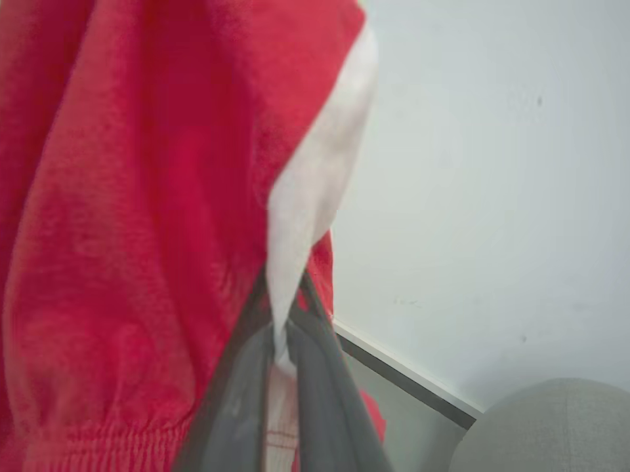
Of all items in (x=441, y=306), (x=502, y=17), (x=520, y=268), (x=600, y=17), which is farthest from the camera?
(x=441, y=306)

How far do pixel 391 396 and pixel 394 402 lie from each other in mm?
12

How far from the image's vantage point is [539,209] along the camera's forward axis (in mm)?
466

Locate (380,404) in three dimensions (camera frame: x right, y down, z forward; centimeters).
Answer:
(13.4, 34.7, 63.3)

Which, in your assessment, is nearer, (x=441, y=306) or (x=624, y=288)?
(x=624, y=288)

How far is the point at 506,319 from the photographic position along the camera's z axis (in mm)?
525

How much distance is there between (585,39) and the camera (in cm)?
39.7

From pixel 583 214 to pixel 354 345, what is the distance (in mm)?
468

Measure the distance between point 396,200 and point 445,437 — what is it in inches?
18.32

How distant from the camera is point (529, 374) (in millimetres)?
524

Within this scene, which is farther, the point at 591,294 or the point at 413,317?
the point at 413,317

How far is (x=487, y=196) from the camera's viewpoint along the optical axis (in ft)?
1.64

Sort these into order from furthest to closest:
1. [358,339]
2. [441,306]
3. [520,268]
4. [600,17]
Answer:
[358,339] > [441,306] > [520,268] > [600,17]

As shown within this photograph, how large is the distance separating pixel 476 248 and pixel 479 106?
0.696ft

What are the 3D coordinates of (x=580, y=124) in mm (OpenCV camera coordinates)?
(336, -142, 420)

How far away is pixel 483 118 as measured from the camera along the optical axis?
0.48 meters

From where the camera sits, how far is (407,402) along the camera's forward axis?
2.105ft

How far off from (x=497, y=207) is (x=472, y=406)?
381 mm

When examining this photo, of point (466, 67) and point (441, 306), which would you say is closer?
point (466, 67)

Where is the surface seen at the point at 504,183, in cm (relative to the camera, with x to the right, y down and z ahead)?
(27.6, -7.7, 48.3)

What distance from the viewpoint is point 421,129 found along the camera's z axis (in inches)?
20.84

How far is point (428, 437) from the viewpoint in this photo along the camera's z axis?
1.922ft

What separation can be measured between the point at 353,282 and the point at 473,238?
249 millimetres
